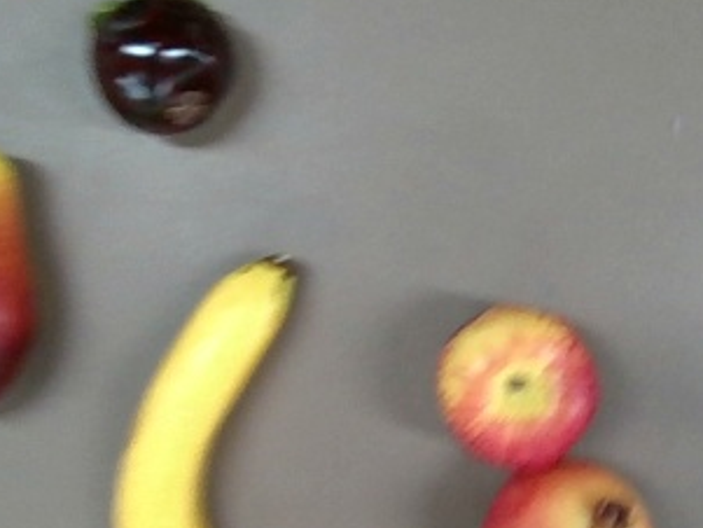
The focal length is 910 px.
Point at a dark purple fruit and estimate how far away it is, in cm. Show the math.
Position in the image: (164, 61)
Edge pixels: (105, 100), (219, 18)
Size in the image = √((219 − 105)² + (100 − 18)²) = 140 px
Real size ≈ 5.9 cm
Depth = focal length × real size / size in the image = 910 × 5.9 / 140 = 38.4 cm
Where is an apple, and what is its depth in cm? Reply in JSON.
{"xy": [517, 384], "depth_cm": 38.2}
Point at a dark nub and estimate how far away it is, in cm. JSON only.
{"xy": [615, 515], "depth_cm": 38.4}
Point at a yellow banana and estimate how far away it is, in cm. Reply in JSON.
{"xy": [192, 459], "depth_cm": 41.3}
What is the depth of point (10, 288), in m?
0.392
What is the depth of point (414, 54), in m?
0.422
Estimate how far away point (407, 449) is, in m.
0.449
